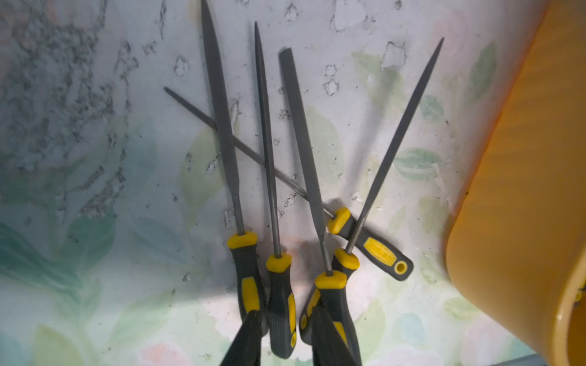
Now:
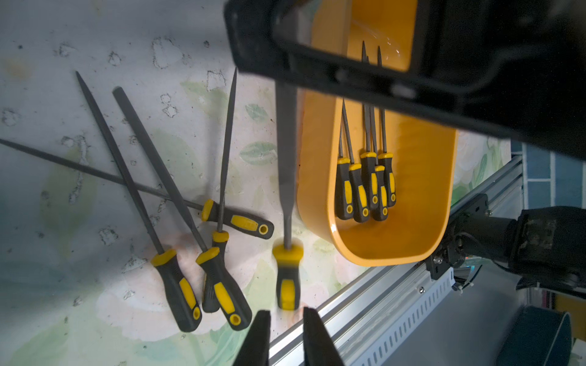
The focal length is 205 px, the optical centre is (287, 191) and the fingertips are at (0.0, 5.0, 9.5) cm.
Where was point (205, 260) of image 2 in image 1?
[330, 288]
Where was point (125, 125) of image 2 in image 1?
[280, 95]
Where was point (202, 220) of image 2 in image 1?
[329, 231]
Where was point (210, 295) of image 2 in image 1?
[313, 324]
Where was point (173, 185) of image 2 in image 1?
[315, 180]
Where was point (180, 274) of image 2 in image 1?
[289, 288]
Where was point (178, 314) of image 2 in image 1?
[276, 334]
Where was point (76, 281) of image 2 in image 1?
[191, 257]
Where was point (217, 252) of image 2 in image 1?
[345, 282]
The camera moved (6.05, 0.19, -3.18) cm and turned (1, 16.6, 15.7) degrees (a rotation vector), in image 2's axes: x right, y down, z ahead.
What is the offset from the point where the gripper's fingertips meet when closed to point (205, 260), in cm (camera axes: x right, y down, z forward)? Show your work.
Match in image 1: (330, 288)
Lens distortion: small
With the camera's turn undone = (330, 288) rotated by (-1, -16.6, -15.7) degrees = (295, 282)
Disparity in x = 295 - 205 = 90 px
Pixels from centre = 295 - 287 = 8 px
Depth = (focal length * move right - pixels from centre * move ahead) / disparity = (205 * 6.05 - 8 * (-3.18)) / 90 = (1240.25 - (-25.44)) / 90 = 1265.69 / 90 = 14.1 cm
Right of the camera: about -5.6 cm
Down from the camera: about 4.4 cm
Offset = (right, down, depth) - fingertips = (-5.6, 4.4, 14.1) - (0.0, 5.0, 9.5) = (-5.6, -0.6, 4.6) cm
Would the fingertips close on that exact spot? no
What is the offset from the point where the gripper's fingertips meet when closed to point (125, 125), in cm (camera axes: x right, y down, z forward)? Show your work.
Match in image 1: (280, 95)
Lens distortion: small
With the camera's turn undone = (280, 95) rotated by (-1, -16.6, -15.7) degrees = (191, 107)
Disparity in x = 191 - 125 = 66 px
Pixels from centre = 191 - 287 = -96 px
Depth = (focal length * move right - pixels from centre * move ahead) / disparity = (205 * 6.05 - (-96) * (-3.18)) / 66 = (1240.25 - 305.28) / 66 = 934.97 / 66 = 14.2 cm
Right of the camera: about -11.2 cm
Down from the camera: about -4.4 cm
Offset = (right, down, depth) - fingertips = (-11.2, -4.4, 14.2) - (0.0, 5.0, 9.5) = (-11.2, -9.4, 4.7) cm
Would the fingertips close on that exact spot? no
